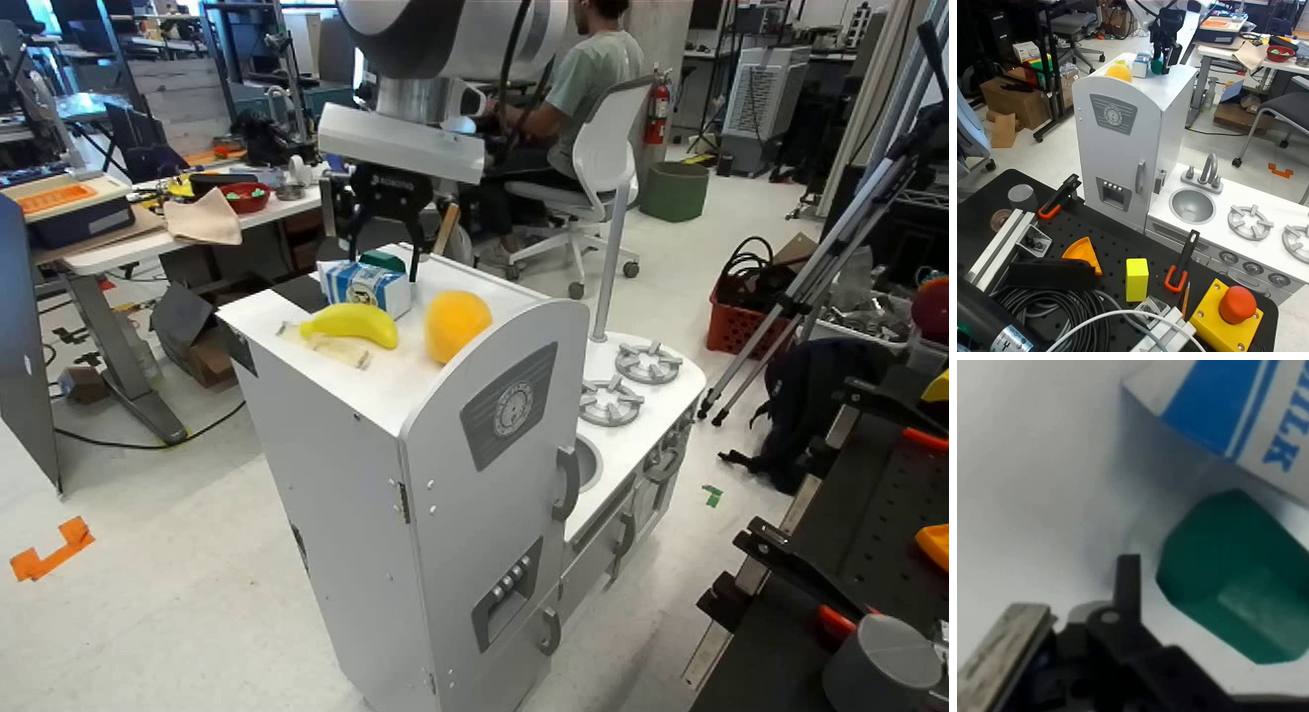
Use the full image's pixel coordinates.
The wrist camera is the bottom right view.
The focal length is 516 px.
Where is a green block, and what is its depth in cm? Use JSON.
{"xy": [1245, 579], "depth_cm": 14.5}
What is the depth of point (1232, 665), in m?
0.199
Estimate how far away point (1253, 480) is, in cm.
16.8
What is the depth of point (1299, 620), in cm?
14.8
